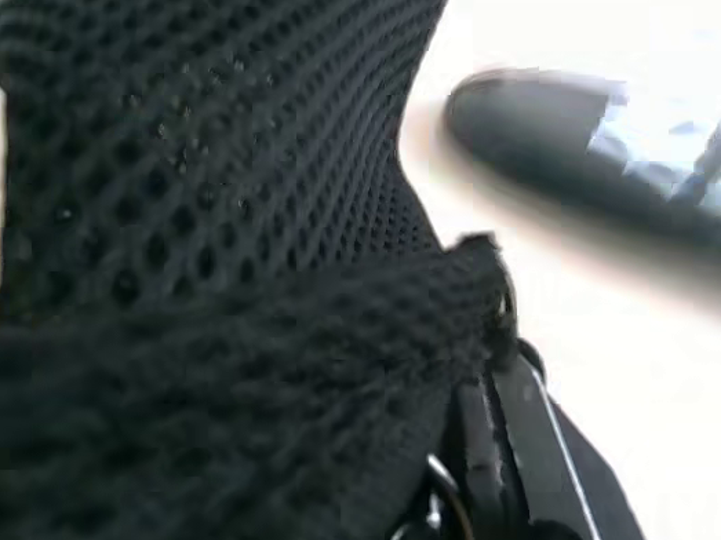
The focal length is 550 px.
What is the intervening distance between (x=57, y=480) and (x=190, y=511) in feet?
0.036

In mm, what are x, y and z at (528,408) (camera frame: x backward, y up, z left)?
(-67, -18, -21)

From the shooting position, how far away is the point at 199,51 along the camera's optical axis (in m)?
0.061

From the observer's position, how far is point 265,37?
65mm

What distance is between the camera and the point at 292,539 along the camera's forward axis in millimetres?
51

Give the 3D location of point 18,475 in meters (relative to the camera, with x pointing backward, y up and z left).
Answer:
(-0.044, -0.017, 0.028)

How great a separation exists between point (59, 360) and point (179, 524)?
0.017 m

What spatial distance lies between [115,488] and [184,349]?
0.013 m

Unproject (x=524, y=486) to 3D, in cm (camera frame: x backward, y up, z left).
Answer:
(-5.7, -2.4, -1.8)

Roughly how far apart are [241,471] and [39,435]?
17 mm

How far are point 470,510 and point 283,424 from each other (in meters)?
0.023

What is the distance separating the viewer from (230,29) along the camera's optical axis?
6.4 centimetres

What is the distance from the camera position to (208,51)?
0.062 m

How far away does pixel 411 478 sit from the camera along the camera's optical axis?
0.059m

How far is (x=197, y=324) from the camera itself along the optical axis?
50mm

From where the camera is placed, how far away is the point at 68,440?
1.68 inches

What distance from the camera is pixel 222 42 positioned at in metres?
0.063
